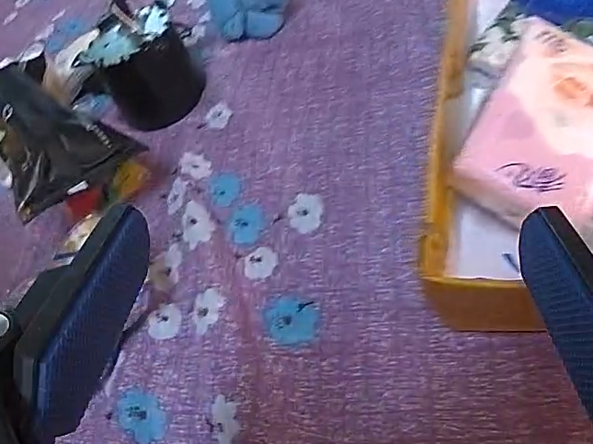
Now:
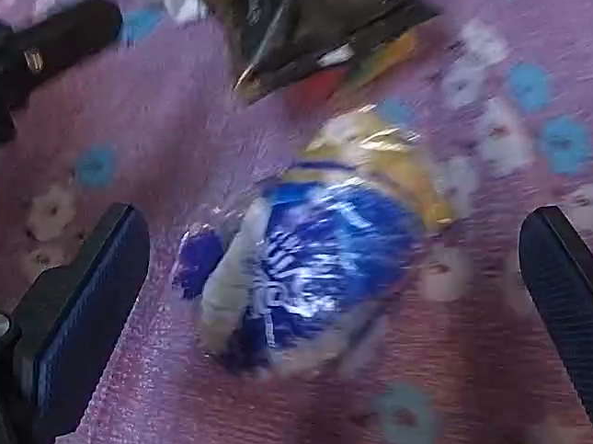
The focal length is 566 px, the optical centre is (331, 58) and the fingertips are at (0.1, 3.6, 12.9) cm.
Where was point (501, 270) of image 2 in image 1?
[197, 312]
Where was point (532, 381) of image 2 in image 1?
[217, 380]
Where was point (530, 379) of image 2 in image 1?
[208, 377]
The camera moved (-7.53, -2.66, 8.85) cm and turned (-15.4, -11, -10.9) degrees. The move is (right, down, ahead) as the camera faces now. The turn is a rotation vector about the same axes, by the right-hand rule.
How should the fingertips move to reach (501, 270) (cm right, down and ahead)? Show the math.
In image 1: (197, 312)
Lens distortion: too large to triangulate
Estimated depth ≈ 15.5 cm
Right of the camera ≈ 5.1 cm
Down from the camera ≈ 6.3 cm
From the fingertips = (right, down, depth) - fingertips = (5.1, 6.3, 15.5) - (0.1, 3.6, 12.9) = (5.0, 2.7, 2.6) cm
Is that point where the fingertips would close? no
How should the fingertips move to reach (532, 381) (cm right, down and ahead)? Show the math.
In image 1: (217, 380)
Lens distortion: too large to triangulate
Estimated depth ≈ 12.9 cm
Right of the camera ≈ 5.5 cm
Down from the camera ≈ 8.8 cm
From the fingertips = (right, down, depth) - fingertips = (5.5, 8.8, 12.9) - (0.1, 3.6, 12.9) = (5.4, 5.2, 0.0) cm
Is that point where the fingertips would close? no
